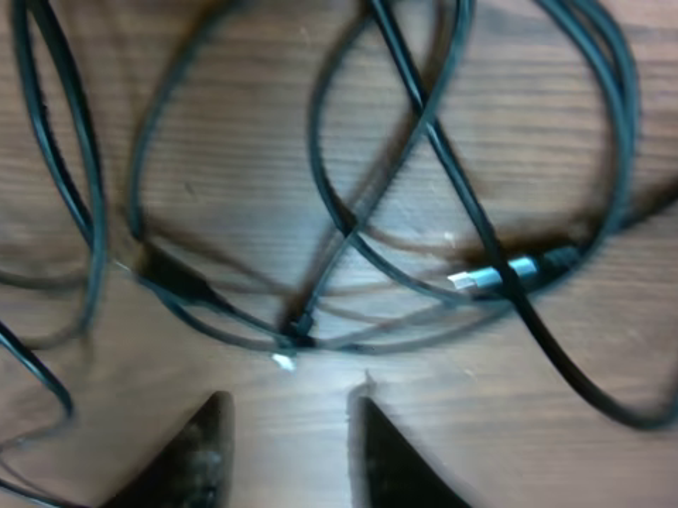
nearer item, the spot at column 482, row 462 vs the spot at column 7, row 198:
spot at column 7, row 198
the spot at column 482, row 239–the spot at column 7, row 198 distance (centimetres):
18
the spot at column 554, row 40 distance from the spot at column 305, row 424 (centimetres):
20
